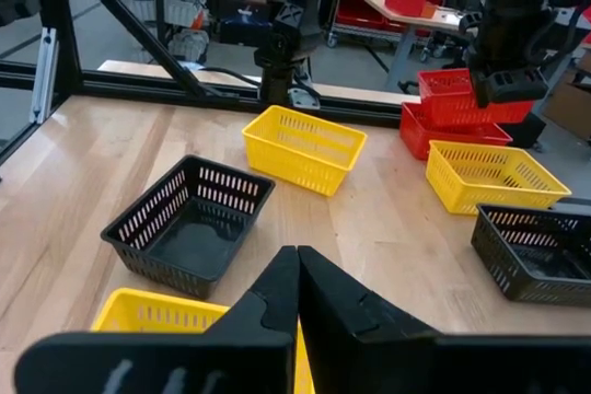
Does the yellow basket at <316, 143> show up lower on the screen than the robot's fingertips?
No.

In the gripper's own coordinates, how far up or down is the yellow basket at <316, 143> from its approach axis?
It's 56 millimeters down in the gripper's frame.

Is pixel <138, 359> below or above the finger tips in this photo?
Pixel <138, 359> appears below the finger tips in the photo.

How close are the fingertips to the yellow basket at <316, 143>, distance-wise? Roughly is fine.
My estimate: 448 millimeters.

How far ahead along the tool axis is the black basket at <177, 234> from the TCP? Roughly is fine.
Roughly 246 millimeters.

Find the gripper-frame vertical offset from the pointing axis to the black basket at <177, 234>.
Move the gripper 114 millimeters down.

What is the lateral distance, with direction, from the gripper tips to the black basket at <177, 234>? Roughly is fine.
Maybe 101 millimeters left.

